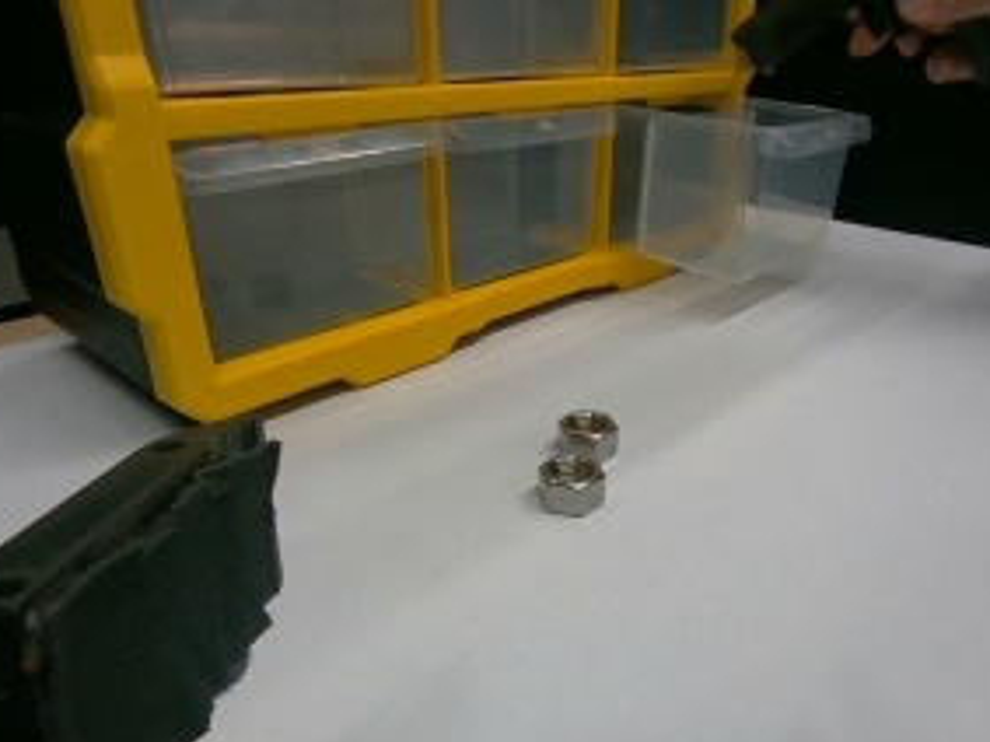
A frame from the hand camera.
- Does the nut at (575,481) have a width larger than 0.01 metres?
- yes
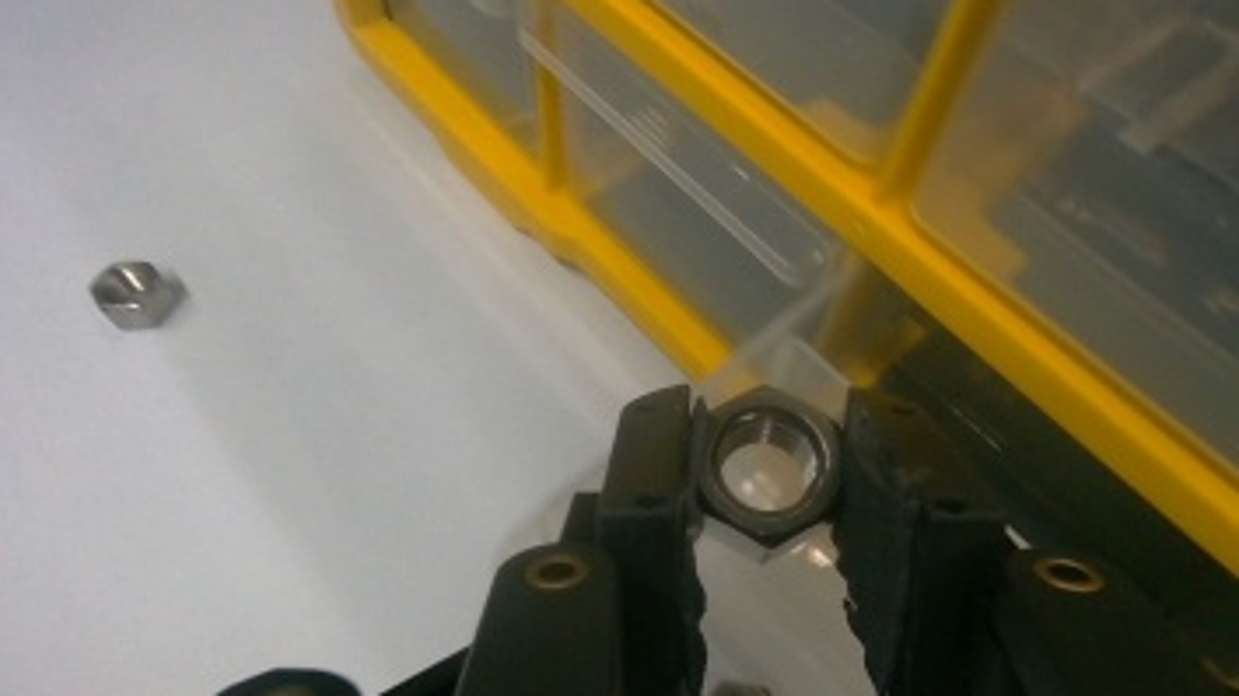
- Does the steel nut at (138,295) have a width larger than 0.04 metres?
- no
